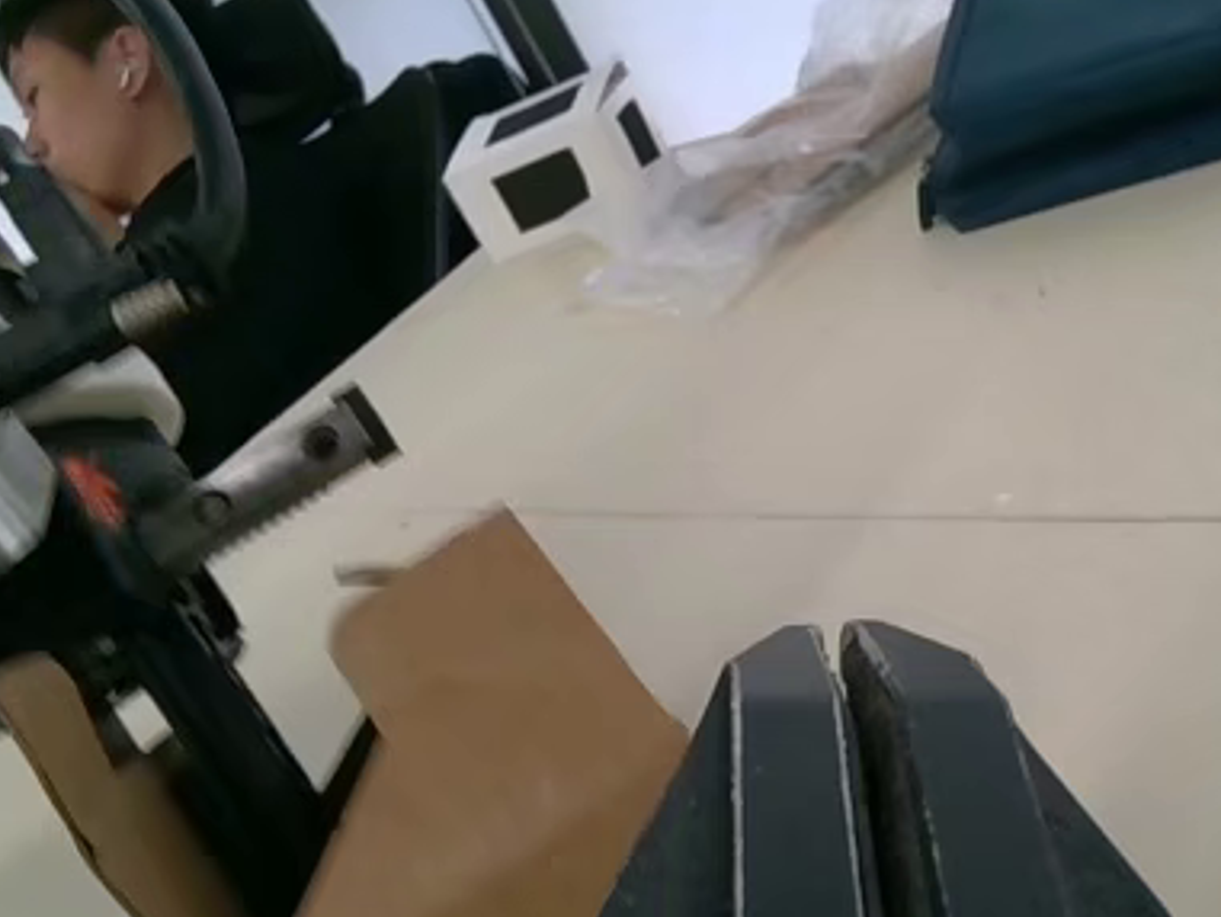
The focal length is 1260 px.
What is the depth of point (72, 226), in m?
0.208
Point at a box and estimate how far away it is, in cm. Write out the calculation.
Pixel: (546, 168)
Opposite edges: (467, 215), (655, 134)
Span in the image = √((655 - 467)² + (215 - 134)²) = 205 px
True span ≈ 13.0 cm
Depth = focal length × true span / span in the image = 1260 × 13.0 / 205 = 79.9 cm
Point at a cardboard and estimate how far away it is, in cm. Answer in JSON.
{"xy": [482, 735], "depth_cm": 14.8}
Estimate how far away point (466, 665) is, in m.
0.152
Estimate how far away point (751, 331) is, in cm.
56.1
